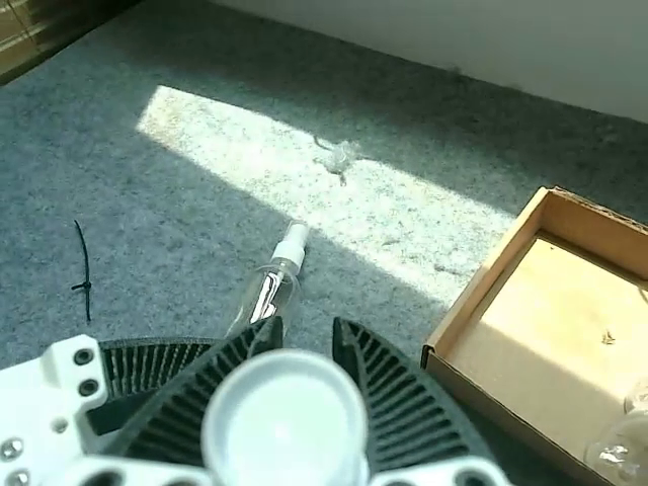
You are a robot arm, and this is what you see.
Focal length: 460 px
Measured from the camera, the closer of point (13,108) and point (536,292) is point (536,292).
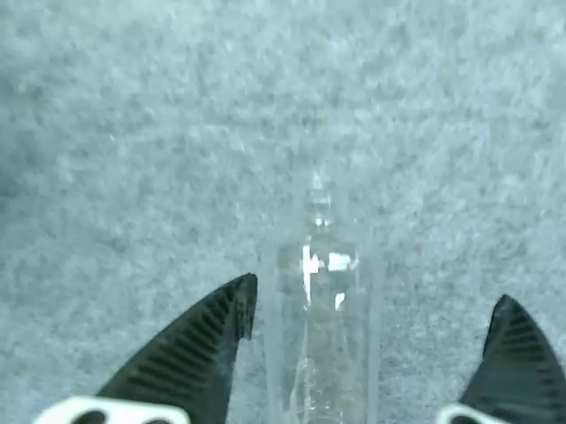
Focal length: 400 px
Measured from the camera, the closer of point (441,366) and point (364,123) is point (364,123).
